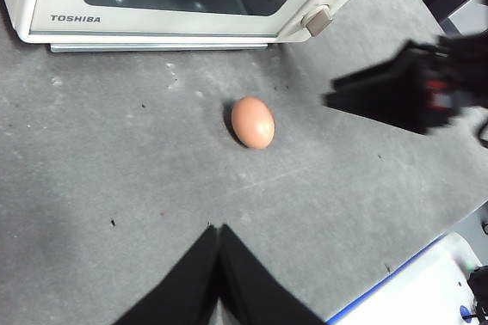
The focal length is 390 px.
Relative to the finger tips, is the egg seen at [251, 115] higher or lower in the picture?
Higher
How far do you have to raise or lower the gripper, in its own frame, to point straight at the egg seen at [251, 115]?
Down: 4.8 cm
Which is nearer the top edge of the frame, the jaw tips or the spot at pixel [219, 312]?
The jaw tips
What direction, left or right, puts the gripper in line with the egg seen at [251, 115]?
Right
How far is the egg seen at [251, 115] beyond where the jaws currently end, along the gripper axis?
Approximately 29.3 cm
